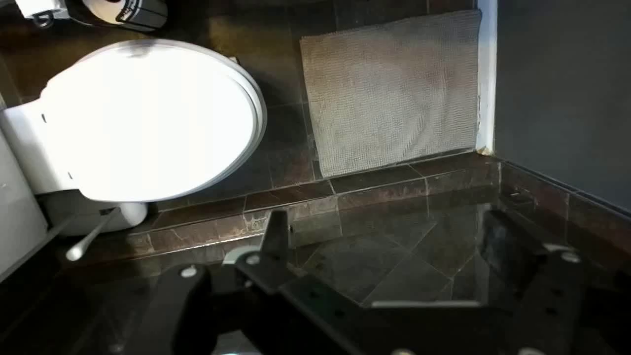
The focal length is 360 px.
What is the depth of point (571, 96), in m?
0.91
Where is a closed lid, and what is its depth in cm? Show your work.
Location: (152, 123)
Endpoints: (45, 147), (260, 90)
Size in pixels = √((260 - 45)² + (147 - 90)²) = 222 px
Physical size ≈ 51.4 cm
Distance from the camera = focal length × physical size / size in pixels = 360 × 51.4 / 222 = 83.4 cm
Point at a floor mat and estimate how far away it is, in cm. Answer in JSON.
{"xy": [394, 93], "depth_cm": 124.0}
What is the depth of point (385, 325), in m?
0.08
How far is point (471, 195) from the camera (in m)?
1.27
